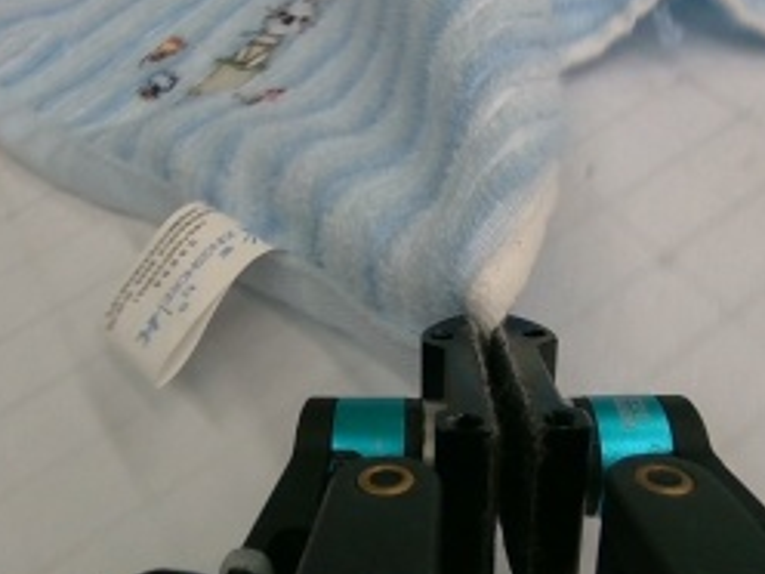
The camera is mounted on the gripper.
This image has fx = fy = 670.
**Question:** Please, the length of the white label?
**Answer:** Approximately 3.5 centimetres.

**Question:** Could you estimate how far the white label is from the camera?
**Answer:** Approximately 12.9 centimetres.

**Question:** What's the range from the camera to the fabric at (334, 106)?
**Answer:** Approximately 18.0 centimetres.

